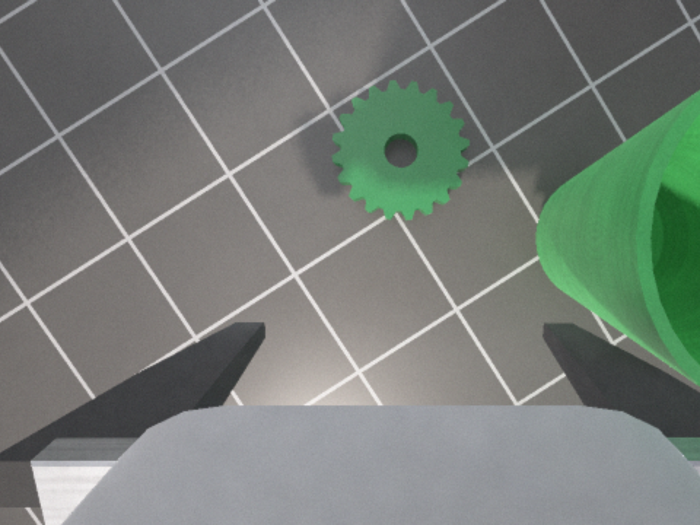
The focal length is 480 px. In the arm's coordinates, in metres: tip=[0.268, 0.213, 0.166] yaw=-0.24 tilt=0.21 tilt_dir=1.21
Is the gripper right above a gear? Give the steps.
Gear: at (409, 126)
Where the gripper would land: (400, 296)
Offset right in the image: about 0.003 m
Offset up in the image: about 0.068 m
Image right, in the arm's axes = (cos(yaw), sin(yaw)) = (cos(-0.24), sin(-0.24)) = (0.971, -0.238)
Image up, in the arm's axes = (-sin(yaw), cos(yaw)) = (0.238, 0.971)
Move = offset right * image right + offset up * image up = 0.003 * (0.971, -0.238) + 0.068 * (0.238, 0.971) = (0.019, 0.065) m
Goal = tip + move = (0.268, 0.213) + (0.019, 0.065) = (0.287, 0.278) m
Distance to move = sqrt(0.019^2 + 0.065^2) = 0.068 m
Lined up (within 0.02 m)? 0.068 >= 0.02, so no
